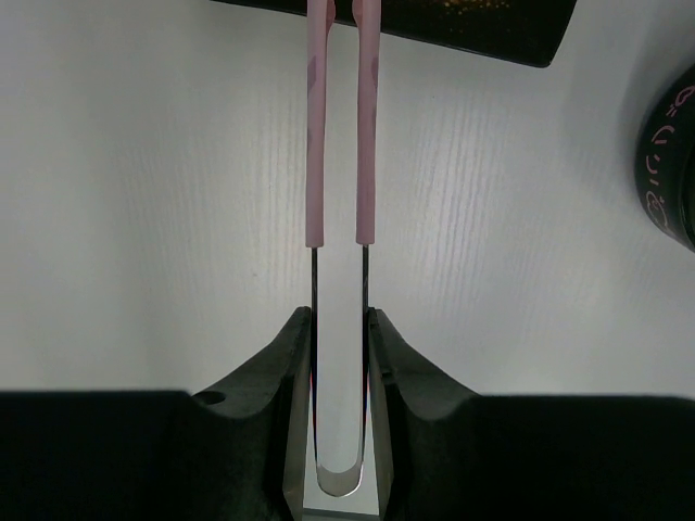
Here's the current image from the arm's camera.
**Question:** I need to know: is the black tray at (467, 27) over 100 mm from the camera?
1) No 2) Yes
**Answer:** 2

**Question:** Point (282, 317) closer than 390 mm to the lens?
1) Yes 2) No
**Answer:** 1

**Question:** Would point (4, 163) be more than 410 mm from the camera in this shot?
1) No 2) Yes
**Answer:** 1

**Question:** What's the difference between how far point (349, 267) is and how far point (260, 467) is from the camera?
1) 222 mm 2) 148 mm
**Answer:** 1

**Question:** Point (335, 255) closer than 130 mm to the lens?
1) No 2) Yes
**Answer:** 1

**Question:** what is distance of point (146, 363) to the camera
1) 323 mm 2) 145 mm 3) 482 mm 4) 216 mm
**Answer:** 1

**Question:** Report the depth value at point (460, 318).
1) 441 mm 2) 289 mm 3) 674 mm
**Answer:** 2

